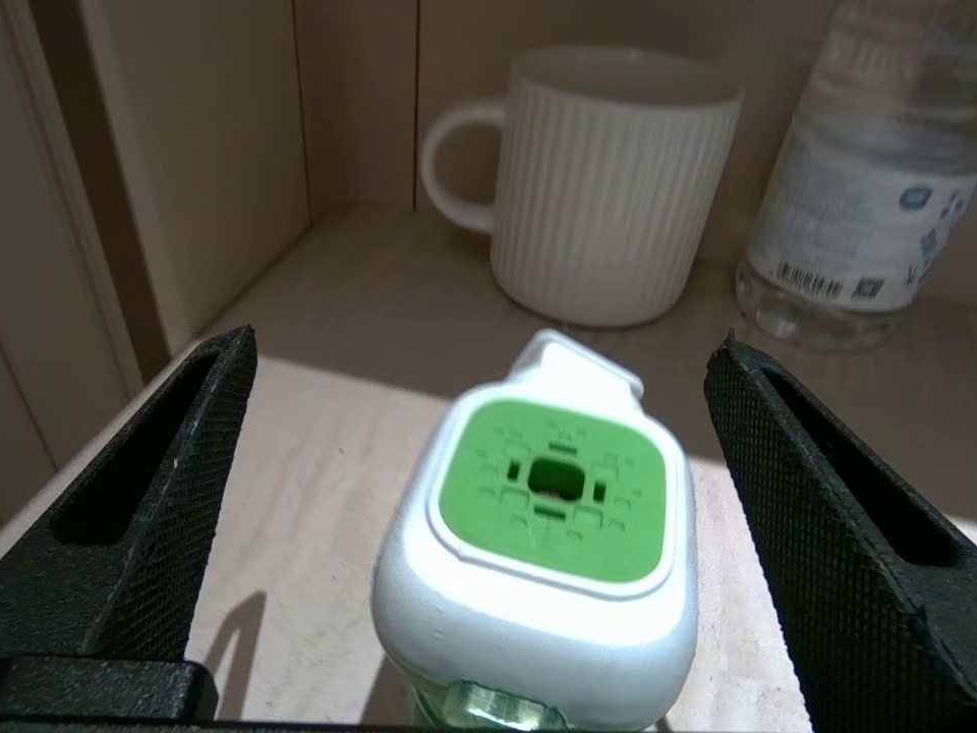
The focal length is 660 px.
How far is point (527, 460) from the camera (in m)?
0.110
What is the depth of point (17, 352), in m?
0.570
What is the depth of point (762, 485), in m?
0.104
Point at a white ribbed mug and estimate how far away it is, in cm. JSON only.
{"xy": [616, 115], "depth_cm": 22.4}
